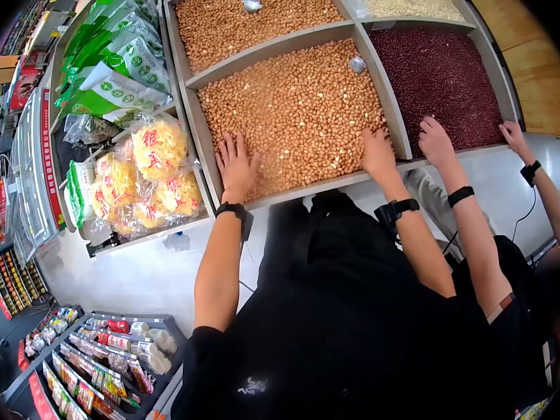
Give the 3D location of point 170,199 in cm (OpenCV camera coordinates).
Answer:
(-30.3, -3.1, 54.6)

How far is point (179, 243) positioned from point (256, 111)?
2.438 ft

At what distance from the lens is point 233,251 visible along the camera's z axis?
0.38m

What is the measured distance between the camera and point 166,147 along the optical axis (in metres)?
0.42

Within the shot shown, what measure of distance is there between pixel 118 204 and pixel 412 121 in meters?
0.86

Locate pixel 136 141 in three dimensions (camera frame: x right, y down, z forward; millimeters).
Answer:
(-330, -163, 403)

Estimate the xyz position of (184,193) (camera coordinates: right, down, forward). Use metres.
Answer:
(-0.258, -0.046, 0.542)

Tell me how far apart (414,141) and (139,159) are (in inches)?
28.39

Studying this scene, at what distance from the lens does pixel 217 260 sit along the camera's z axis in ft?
1.10

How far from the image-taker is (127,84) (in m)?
0.34

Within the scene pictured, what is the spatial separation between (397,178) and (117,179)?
2.254ft

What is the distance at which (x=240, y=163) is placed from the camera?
0.53m

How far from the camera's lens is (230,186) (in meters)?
0.50

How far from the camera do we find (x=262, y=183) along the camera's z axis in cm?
58.4

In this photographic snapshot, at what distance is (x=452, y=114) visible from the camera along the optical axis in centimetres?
45.6

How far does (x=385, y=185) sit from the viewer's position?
0.39 meters

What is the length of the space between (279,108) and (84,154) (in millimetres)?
982
